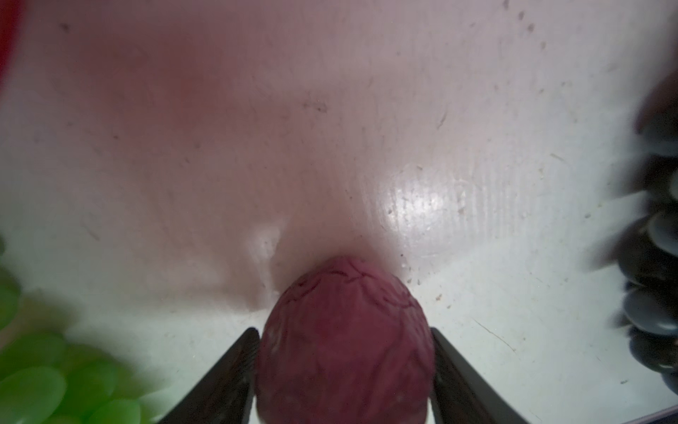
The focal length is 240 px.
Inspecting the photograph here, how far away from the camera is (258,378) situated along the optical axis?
0.242ft

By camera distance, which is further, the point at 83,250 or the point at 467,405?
the point at 83,250

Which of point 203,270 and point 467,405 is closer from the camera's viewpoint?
point 467,405

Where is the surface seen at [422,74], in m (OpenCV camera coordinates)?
(0.025, -0.038, 0.072)

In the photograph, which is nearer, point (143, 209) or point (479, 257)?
point (143, 209)

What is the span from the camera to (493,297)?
120 mm

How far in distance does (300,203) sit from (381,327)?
0.154 ft

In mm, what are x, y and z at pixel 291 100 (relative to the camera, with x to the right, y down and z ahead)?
(-15, -31, 72)

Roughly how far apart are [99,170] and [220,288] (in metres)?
0.056

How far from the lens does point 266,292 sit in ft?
0.338

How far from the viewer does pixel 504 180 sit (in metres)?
0.091

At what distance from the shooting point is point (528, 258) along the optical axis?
110 millimetres

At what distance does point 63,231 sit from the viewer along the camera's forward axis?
0.264ft

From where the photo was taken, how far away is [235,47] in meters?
0.064

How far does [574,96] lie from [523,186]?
1.24 inches

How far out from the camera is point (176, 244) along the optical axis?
88mm

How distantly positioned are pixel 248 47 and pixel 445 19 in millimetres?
56

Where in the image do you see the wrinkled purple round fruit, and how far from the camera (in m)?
(345,341), 0.070 m
